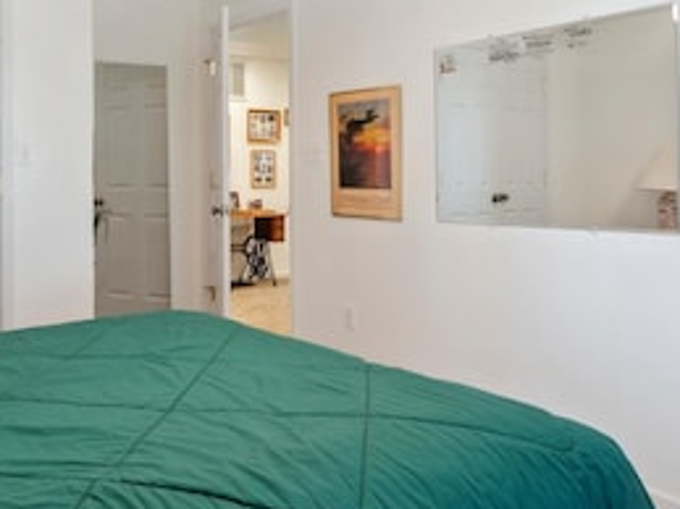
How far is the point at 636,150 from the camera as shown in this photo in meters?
2.90

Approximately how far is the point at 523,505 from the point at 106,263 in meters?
4.44

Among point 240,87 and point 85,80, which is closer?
point 85,80

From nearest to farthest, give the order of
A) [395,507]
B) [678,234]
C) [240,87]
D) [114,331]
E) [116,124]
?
[395,507] → [114,331] → [678,234] → [116,124] → [240,87]

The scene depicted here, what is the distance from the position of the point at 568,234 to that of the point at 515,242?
233 millimetres

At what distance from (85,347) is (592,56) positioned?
2.13 m

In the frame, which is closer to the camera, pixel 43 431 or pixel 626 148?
pixel 43 431

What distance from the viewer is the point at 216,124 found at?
4.54m

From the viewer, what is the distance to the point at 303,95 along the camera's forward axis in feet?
13.8

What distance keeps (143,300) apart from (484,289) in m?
2.67

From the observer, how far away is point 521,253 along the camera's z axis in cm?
325

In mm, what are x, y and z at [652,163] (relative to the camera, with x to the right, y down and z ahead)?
(1067, -330, 2850)

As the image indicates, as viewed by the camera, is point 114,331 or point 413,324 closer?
point 114,331

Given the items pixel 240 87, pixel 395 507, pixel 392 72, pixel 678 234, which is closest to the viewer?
pixel 395 507

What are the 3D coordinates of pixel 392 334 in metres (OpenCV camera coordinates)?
(0.23, 0.37, 3.81)

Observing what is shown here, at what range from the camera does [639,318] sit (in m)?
2.91

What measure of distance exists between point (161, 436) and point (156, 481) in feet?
0.62

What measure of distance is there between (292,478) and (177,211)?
4.02 meters

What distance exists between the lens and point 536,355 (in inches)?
127

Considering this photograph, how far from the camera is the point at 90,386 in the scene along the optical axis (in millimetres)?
1642

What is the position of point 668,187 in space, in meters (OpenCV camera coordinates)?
(1.10, -0.24, 2.80)

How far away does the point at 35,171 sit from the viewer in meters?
3.75

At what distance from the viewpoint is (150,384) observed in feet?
5.49
